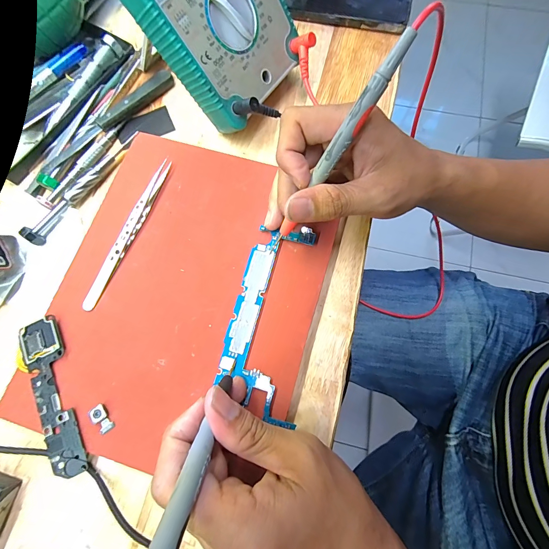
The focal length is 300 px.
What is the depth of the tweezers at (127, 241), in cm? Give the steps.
Edges: (168, 161), (85, 311)
Physical size across the view ≈ 13.8 cm
Size in pixels = √((168 - 85)² + (311 - 161)²) = 171 px
Distance = focal length · physical size / size in pixels = 300 · 13.8 / 171 = 24.2 cm
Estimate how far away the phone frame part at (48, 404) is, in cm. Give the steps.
Edges: (34, 322), (76, 476)
Physical size across the view ≈ 11.2 cm
Size in pixels = √((76 - 34)² + (476 - 322)²) = 160 px
Distance = focal length · physical size / size in pixels = 300 · 11.2 / 160 = 21.0 cm
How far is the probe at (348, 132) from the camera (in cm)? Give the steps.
Edges: (413, 29), (279, 234)
Physical size across the view ≈ 15.4 cm
Size in pixels = √((413 - 279)² + (234 - 29)²) = 245 px
Distance = focal length · physical size / size in pixels = 300 · 15.4 / 245 = 18.9 cm
